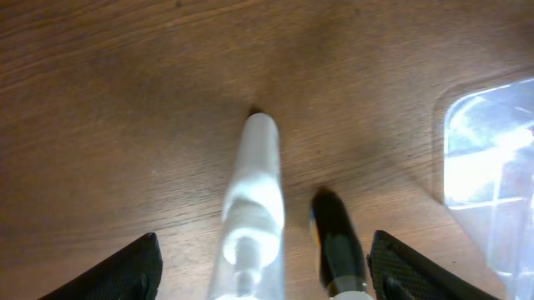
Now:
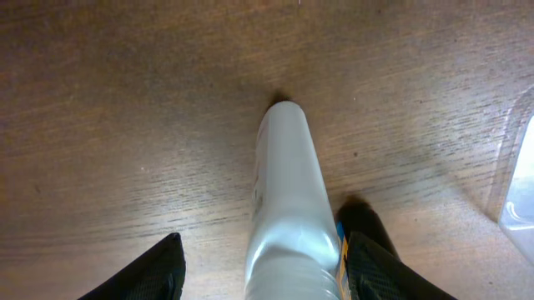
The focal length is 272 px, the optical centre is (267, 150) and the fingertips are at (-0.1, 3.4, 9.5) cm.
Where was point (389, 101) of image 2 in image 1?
[337, 109]
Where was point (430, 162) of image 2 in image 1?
[378, 155]
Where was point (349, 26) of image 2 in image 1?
[299, 56]
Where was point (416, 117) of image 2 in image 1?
[361, 120]
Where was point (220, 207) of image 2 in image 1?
[216, 202]
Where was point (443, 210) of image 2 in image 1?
[398, 196]
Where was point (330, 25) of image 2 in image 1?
[286, 56]
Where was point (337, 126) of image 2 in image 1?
[301, 130]
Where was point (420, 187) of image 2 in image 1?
[375, 177]
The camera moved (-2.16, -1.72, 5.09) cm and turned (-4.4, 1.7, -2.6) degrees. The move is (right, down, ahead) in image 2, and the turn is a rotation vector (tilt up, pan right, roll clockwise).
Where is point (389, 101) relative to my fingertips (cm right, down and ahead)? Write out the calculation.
Match in image 1: (337, 109)
Lens distortion: small
Corrected for the turn = (337, 109) rotated by (4.4, -1.7, 2.6) degrees = (332, 91)
Shift in x = 332 - 389 = -57 px
Pixels from centre = 332 - 267 = 65 px
Depth = (focal length * move right - pixels from centre * move ahead) / shift = (272 * (-2.16) - 65 * 5.09) / (-57) = (-587.52 - 330.85) / (-57) = -918.37 / (-57) = 16.1 cm
Right of the camera = (x - centre x) * depth / focal length = (389 - 267) * 16.1 / 272 = 7.2 cm
Down from the camera = (y - centre y) * depth / focal length = (101 - 150) * 16.1 / 272 = -2.9 cm
Offset = (right, down, depth) - fingertips = (7.2, -2.9, 16.1) - (-0.1, 3.4, 9.5) = (7.3, -6.3, 6.6) cm
Between the fingers? no
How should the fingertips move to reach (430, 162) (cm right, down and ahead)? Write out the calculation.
Match in image 1: (378, 155)
Lens distortion: small
Corrected for the turn = (378, 155) rotated by (4.4, -1.7, 2.6) degrees = (369, 139)
Shift in x = 369 - 430 = -61 px
Pixels from centre = 369 - 267 = 102 px
Depth = (focal length * move right - pixels from centre * move ahead) / shift = (272 * (-2.16) - 102 * 5.09) / (-61) = (-587.52 - 519.18) / (-61) = -1106.7 / (-61) = 18.1 cm
Right of the camera = (x - centre x) * depth / focal length = (430 - 267) * 18.1 / 272 = 10.8 cm
Down from the camera = (y - centre y) * depth / focal length = (162 - 150) * 18.1 / 272 = 0.8 cm
Offset = (right, down, depth) - fingertips = (10.8, 0.8, 18.1) - (-0.1, 3.4, 9.5) = (10.9, -2.6, 8.6) cm
Between the fingers? no
